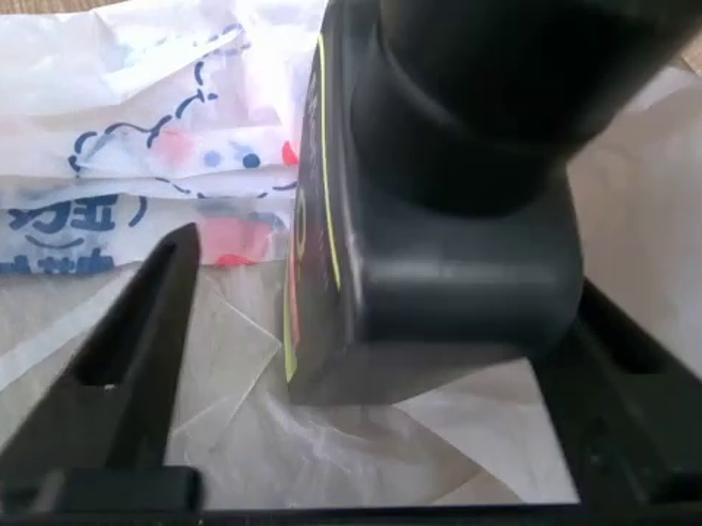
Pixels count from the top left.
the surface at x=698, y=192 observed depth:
18.5 centimetres.
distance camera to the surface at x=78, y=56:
14.2 centimetres.
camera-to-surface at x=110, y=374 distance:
8.3 centimetres.
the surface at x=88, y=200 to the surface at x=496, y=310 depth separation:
8.7 centimetres.
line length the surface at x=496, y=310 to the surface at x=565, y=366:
3.8 centimetres.
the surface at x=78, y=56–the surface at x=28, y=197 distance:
4.8 centimetres.
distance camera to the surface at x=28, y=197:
14.4 centimetres.
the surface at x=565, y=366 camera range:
9.3 centimetres.
